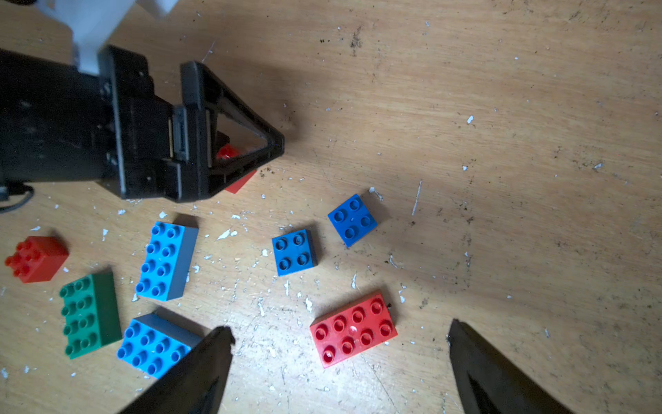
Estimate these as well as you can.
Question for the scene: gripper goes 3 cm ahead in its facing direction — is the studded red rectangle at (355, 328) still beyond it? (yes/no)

Yes.

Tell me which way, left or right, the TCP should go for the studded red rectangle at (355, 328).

Right.

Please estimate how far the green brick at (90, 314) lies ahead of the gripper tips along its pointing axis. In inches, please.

~3.3 in.

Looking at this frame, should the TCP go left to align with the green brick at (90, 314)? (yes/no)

Yes.

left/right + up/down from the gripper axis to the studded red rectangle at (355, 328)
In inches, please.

0.6 in right and 2.8 in down.

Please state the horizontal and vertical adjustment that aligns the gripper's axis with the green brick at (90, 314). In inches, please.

8.8 in left and 3.5 in down.

